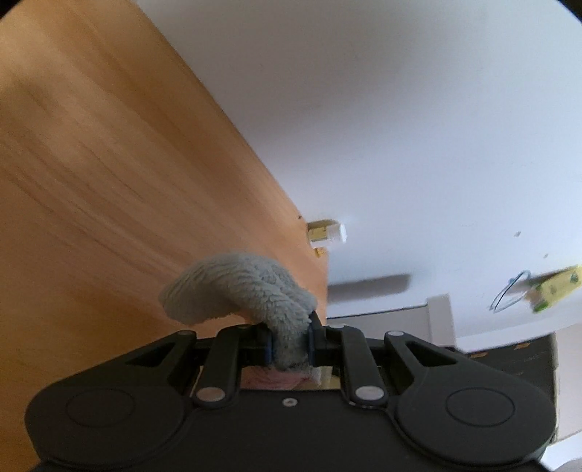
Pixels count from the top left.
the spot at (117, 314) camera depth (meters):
0.171
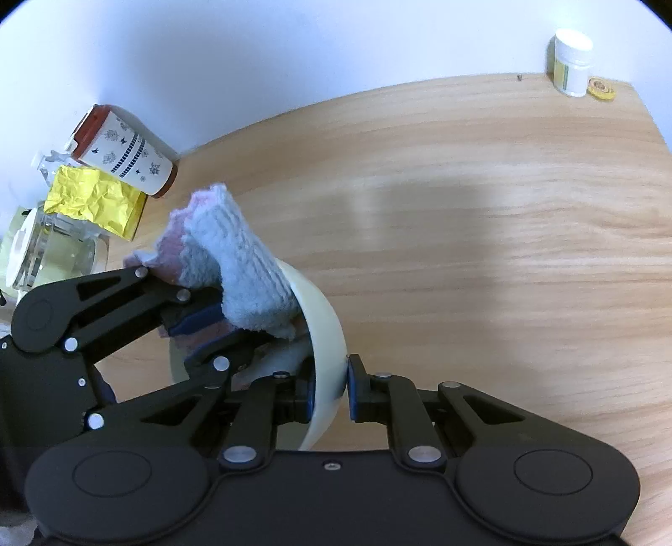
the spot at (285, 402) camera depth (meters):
0.090
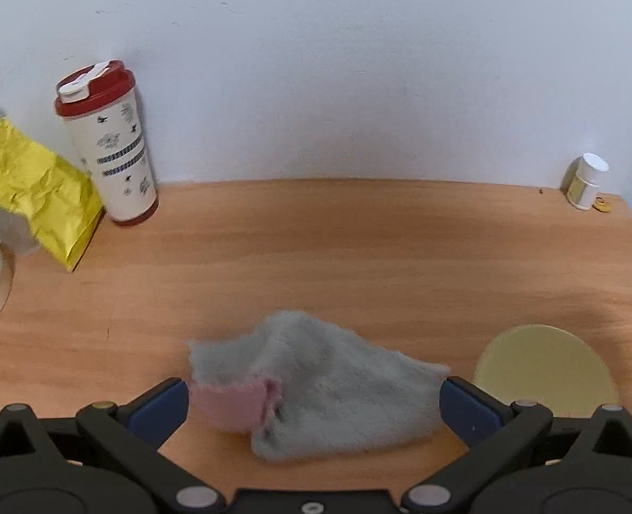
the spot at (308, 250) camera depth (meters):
0.410
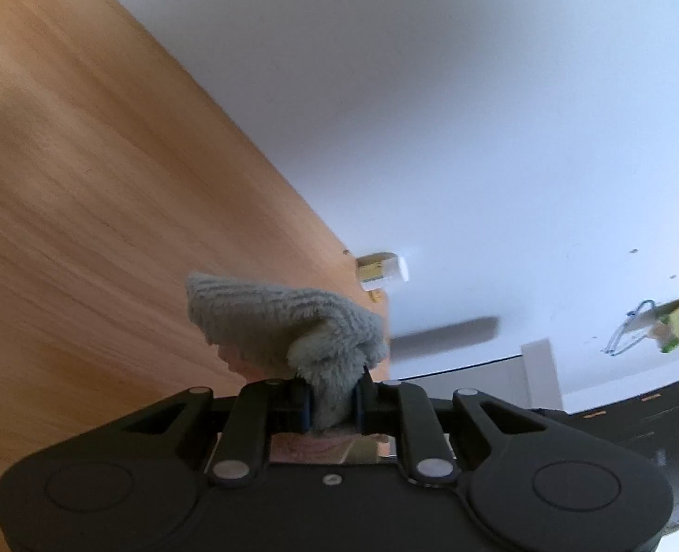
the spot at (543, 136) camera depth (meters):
0.279
